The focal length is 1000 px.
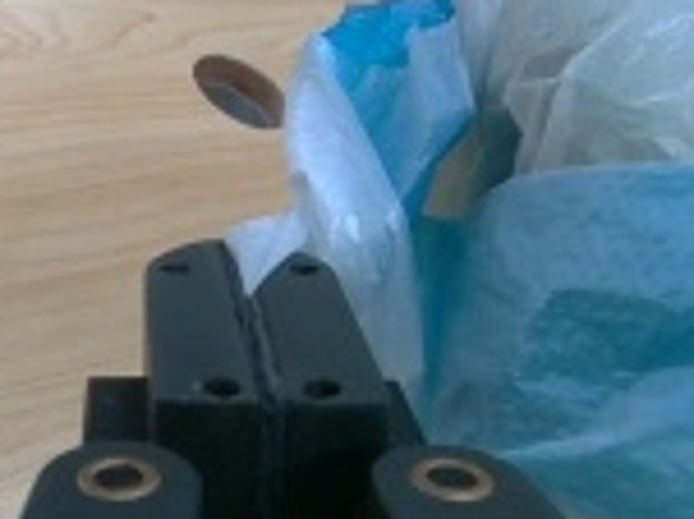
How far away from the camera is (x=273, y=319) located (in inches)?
4.01

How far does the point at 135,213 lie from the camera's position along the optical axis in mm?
361

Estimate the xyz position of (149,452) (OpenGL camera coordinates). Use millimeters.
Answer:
(-16, -16, -78)

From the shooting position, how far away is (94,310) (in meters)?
0.317

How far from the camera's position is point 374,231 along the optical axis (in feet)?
0.450

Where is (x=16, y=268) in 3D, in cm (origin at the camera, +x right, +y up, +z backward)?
(-10.6, -0.2, -30.9)

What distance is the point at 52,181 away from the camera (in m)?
0.348

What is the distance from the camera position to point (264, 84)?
478mm

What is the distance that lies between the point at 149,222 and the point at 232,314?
0.874ft

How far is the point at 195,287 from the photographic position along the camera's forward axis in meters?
0.109

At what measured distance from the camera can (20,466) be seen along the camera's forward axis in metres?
0.260

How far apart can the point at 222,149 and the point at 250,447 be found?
34.2 cm

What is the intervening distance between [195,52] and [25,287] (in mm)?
187

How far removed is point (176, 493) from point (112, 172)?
1.020 ft

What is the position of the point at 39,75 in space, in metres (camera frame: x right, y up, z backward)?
(-0.122, 0.073, -0.387)

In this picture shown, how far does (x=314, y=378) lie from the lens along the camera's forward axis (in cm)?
9.0

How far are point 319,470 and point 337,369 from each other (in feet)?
0.033
